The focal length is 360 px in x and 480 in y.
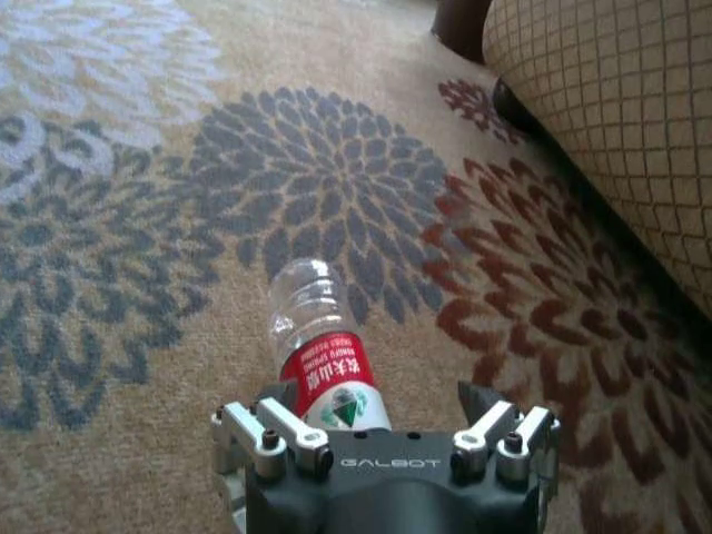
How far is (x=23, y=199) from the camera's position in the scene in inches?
11.81

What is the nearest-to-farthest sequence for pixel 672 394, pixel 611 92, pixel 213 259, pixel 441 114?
pixel 213 259, pixel 672 394, pixel 611 92, pixel 441 114

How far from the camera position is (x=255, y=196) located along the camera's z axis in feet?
1.25

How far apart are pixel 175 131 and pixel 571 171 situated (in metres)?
0.66

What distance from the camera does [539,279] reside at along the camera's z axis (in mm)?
440

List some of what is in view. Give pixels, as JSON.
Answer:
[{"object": "small clear bottle", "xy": [317, 346]}]

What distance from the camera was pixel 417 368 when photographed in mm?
311

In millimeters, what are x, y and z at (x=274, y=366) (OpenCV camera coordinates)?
(-65, 54, 275)

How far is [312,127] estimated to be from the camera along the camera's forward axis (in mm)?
500

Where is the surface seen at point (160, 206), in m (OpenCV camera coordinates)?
(-0.187, -0.046, 0.337)

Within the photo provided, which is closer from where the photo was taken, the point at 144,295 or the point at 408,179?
the point at 144,295

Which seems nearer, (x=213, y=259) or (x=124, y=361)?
(x=124, y=361)

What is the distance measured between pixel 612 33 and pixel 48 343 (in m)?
0.68

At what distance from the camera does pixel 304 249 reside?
356 mm

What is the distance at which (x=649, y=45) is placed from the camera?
455 millimetres

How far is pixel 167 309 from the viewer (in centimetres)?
27.7

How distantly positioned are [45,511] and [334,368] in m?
0.16

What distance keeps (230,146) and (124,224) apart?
146 mm
